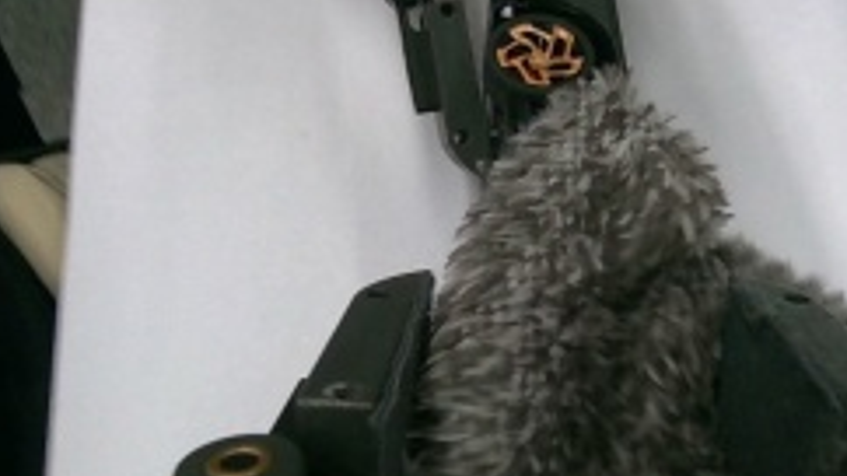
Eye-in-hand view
Any idea how wide the orange pinwheel-shaped emblem is? Give it in centimeters.
1.7
The orange pinwheel-shaped emblem — depth? Give it in centimeters.
15.5
